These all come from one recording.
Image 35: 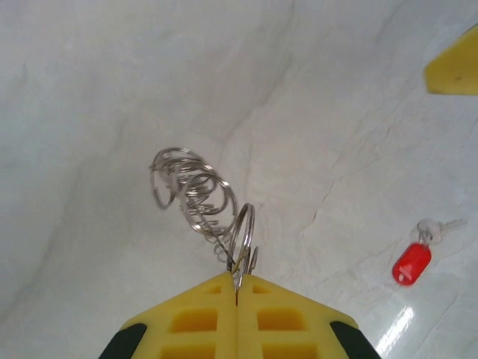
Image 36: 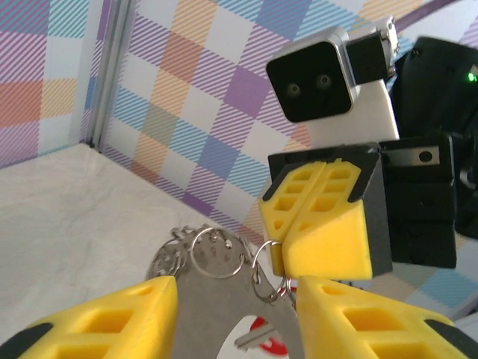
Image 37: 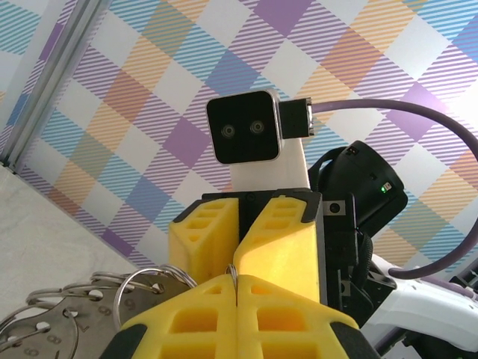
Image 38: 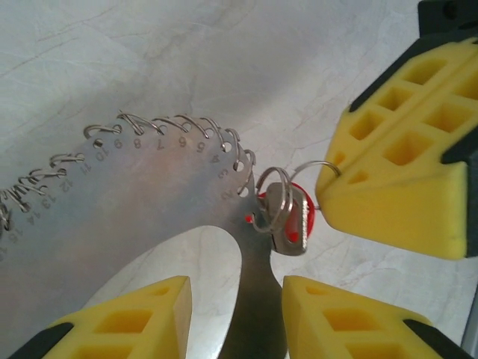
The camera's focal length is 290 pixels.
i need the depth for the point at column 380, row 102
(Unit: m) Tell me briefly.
The depth is 0.098 meters.
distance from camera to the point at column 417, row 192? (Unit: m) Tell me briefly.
It's roughly 0.074 meters from the lens.
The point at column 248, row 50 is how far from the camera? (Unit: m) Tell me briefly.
Around 0.239 meters.
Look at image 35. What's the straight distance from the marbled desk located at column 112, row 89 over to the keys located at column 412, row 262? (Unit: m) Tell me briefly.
My estimate is 0.366 meters.
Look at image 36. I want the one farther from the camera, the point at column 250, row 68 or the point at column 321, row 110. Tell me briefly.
The point at column 250, row 68 is further away.
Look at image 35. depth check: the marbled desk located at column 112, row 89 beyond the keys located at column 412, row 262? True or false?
True
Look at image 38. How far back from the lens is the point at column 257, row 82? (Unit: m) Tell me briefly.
The depth is 0.236 meters.
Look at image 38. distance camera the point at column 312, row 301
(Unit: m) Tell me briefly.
Looks like 0.072 meters.
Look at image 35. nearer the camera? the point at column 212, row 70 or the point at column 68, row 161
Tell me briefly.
The point at column 68, row 161 is closer to the camera.
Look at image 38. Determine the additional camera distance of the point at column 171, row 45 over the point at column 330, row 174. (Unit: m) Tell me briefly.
The point at column 171, row 45 is 0.110 meters farther back.
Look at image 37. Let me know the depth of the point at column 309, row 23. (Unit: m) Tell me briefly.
Estimated at 0.592 meters.
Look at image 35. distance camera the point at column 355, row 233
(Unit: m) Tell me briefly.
Estimated at 0.290 meters.
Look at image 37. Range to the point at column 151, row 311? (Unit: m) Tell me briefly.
Estimated at 0.068 meters.
